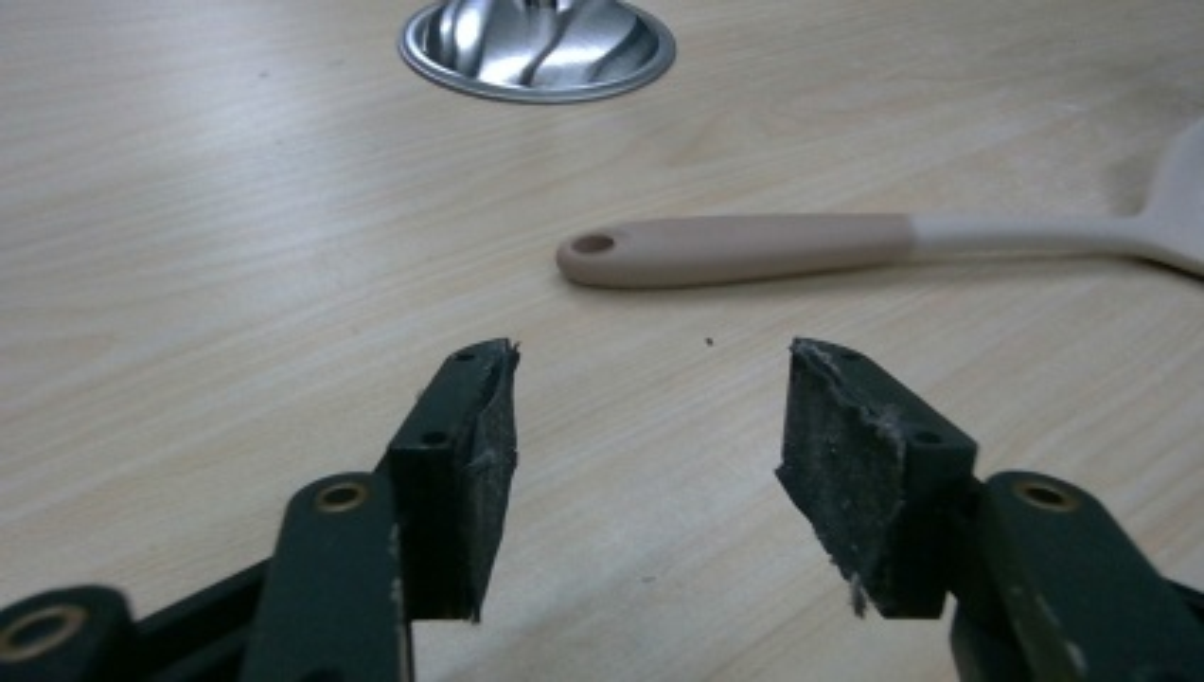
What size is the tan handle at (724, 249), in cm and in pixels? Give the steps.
Actual size ≈ 12.5 cm
Edges: (557, 259), (914, 238)
Apparent size = sqrt((914 - 557)^2 + (259 - 238)^2) = 358 px
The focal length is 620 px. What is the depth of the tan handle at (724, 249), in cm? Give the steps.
Depth = focal length * actual size / apparent size = 620 * 12.5 / 358 = 21.6 cm
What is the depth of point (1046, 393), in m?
0.191
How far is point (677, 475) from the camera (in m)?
0.161
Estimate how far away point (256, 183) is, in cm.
23.0
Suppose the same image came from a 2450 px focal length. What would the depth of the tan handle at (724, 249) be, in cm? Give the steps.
Depth = focal length * actual size / apparent size = 2450 * 12.5 / 358 = 85.5 cm
